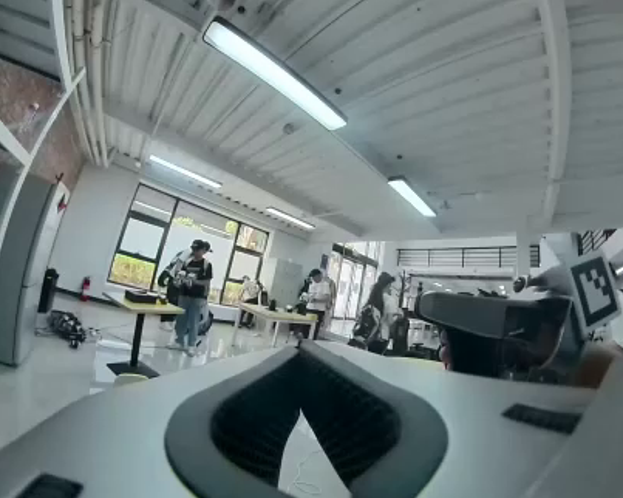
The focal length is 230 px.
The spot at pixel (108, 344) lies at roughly 2.1 metres from the camera.
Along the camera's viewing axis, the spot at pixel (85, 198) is 3.1 metres out.
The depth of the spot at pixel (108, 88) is 1.8 metres.
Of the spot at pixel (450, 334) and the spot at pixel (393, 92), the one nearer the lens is the spot at pixel (450, 334).
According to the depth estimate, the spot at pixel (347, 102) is 1.8 metres from the camera.
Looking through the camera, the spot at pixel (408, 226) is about 4.6 metres away.
